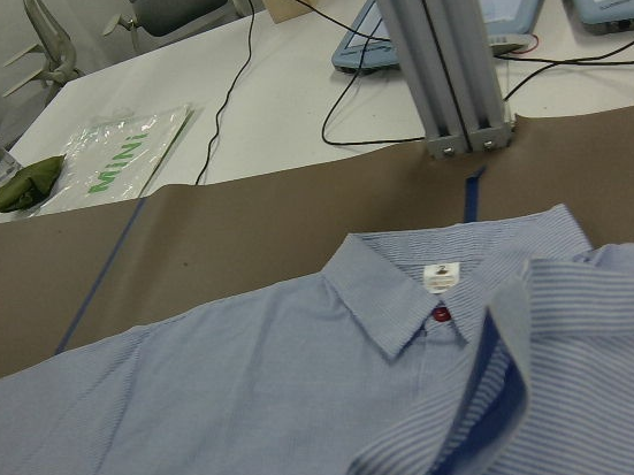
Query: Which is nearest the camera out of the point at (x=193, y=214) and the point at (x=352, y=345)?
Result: the point at (x=352, y=345)
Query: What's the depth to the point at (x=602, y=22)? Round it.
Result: 0.63m
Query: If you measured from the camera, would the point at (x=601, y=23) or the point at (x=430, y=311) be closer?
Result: the point at (x=430, y=311)
